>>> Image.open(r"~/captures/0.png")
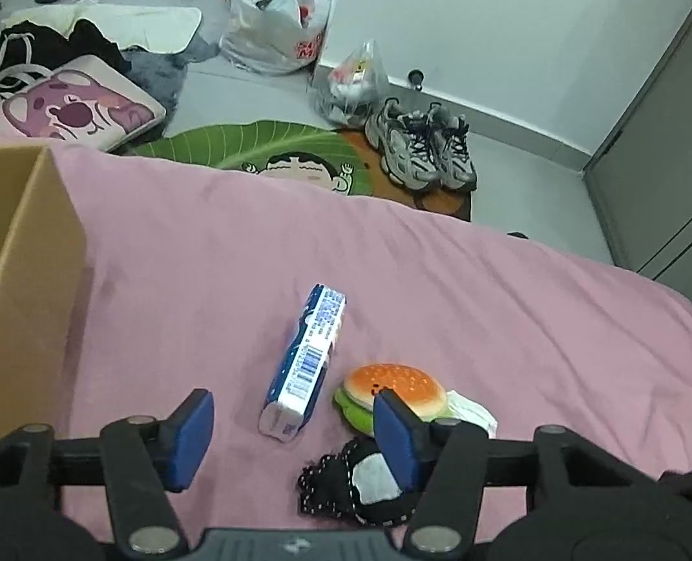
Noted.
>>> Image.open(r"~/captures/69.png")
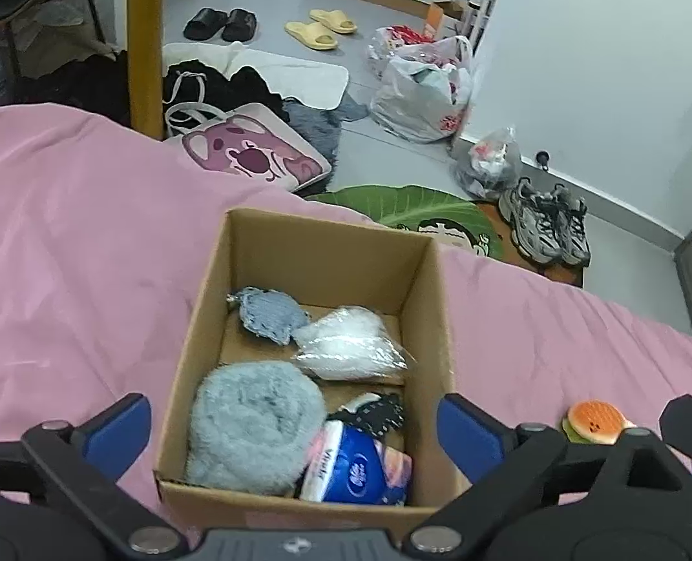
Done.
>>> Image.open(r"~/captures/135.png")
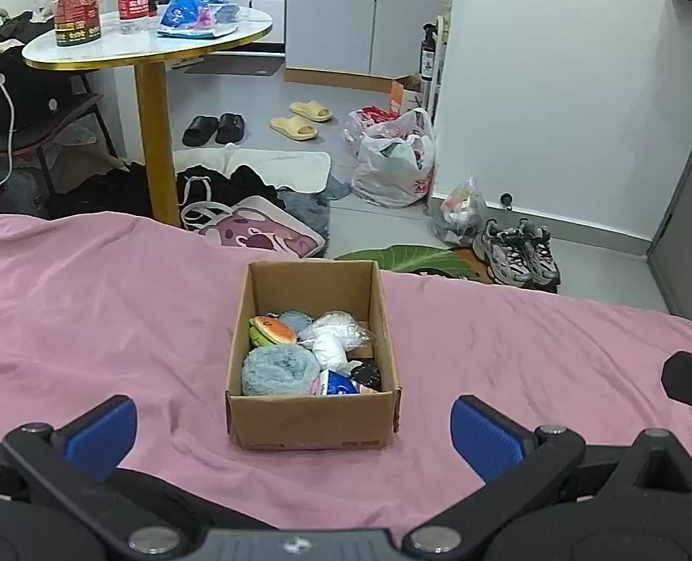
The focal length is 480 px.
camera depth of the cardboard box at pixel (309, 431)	0.435 m.
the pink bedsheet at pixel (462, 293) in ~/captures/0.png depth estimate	0.334 m.
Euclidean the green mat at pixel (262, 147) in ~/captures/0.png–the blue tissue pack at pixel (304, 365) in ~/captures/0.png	0.890 m.
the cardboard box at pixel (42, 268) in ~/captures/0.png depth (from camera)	0.187 m.
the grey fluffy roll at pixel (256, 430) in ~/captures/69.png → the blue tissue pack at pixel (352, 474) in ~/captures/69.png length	0.061 m.
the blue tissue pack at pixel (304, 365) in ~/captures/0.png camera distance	0.227 m.
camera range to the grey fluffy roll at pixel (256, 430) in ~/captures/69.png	0.254 m.
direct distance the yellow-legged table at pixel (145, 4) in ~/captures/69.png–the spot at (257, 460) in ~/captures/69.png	0.852 m.
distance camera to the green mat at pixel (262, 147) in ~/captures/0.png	1.035 m.
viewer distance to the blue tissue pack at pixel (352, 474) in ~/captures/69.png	0.257 m.
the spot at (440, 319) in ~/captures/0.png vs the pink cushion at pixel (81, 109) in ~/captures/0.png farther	The pink cushion at pixel (81, 109) in ~/captures/0.png.
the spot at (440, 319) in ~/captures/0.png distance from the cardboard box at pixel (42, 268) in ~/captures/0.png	0.241 m.
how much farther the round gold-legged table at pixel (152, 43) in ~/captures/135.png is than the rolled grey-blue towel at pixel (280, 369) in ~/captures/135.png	0.294 m.
